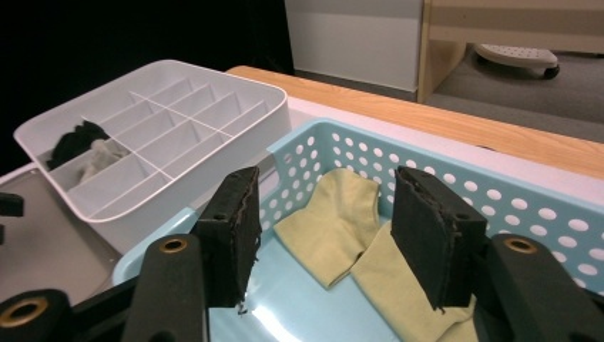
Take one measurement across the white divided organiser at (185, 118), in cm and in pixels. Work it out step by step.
Real size ~ 24.2 cm
Edges: (63, 196), (228, 74)
Apparent size = sqrt((228 - 63)**2 + (196 - 74)**2) = 205 px
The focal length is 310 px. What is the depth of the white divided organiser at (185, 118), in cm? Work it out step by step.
Distance from the camera = focal length * real size / apparent size = 310 * 24.2 / 205 = 36.6 cm
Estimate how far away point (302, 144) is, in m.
0.283
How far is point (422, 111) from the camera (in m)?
0.450
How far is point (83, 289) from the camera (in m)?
0.287
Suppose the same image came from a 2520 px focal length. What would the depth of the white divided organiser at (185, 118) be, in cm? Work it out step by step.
Distance from the camera = focal length * real size / apparent size = 2520 * 24.2 / 205 = 297.5 cm
